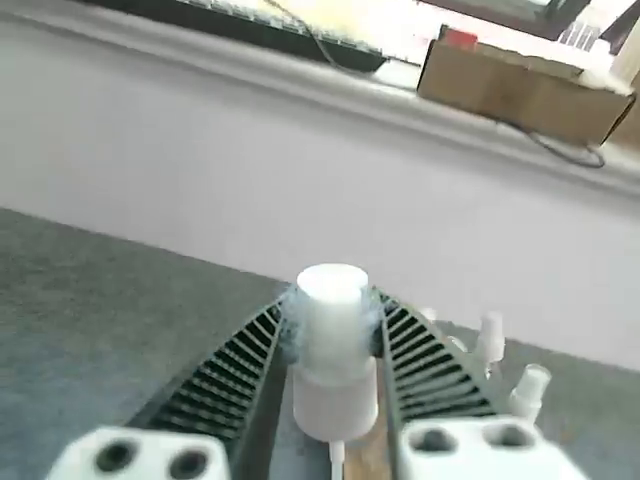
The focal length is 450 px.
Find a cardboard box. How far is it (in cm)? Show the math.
Pixel: (547, 97)
Edge pixels: (425, 62), (621, 118)
Size in pixels = √((621 - 425)² + (118 - 62)²) = 204 px
Physical size ≈ 17.3 cm
Depth = focal length · physical size / size in pixels = 450 · 17.3 / 204 = 38.2 cm
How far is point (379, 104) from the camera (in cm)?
42.9
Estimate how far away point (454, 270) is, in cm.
54.8
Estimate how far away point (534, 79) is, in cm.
38.8
